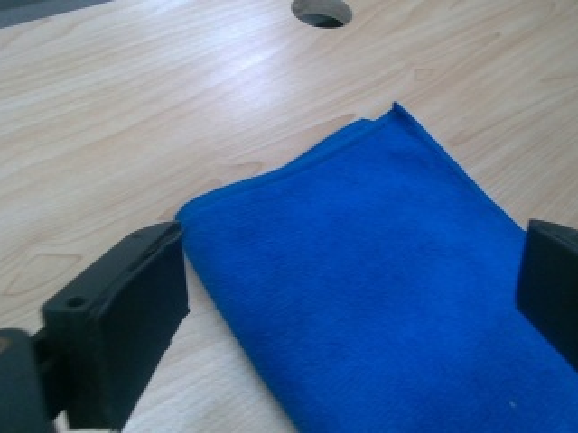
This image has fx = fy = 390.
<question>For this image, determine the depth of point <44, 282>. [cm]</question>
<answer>17.3cm.</answer>
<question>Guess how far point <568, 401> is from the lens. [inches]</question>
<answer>6.2in.</answer>
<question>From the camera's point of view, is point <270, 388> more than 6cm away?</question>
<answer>Yes.</answer>
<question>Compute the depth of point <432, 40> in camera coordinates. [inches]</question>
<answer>11.9in.</answer>
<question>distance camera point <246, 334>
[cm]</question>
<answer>16.1cm.</answer>
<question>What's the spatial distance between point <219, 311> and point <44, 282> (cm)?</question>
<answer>7.7cm.</answer>
